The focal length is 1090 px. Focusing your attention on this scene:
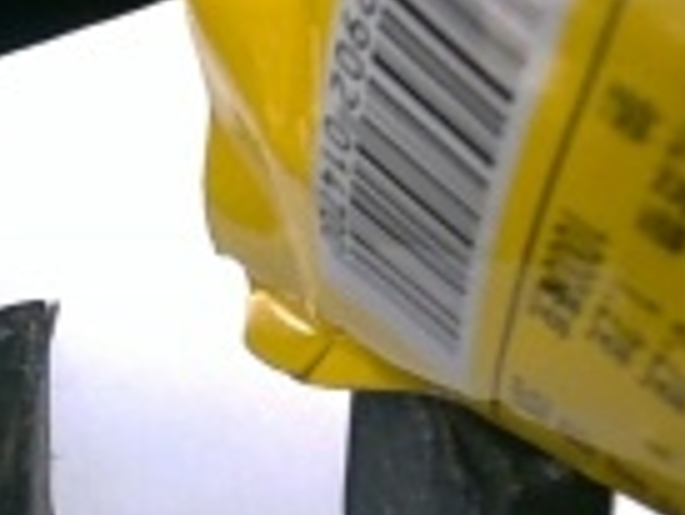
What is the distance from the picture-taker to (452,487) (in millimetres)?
88

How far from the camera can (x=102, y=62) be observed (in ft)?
1.168

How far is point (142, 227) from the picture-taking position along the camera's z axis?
30.2 cm

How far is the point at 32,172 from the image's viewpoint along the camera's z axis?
1.049ft

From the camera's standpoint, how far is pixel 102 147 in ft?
1.072

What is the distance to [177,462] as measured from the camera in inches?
9.66

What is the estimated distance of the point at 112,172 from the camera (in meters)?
0.318

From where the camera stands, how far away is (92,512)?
0.774 feet
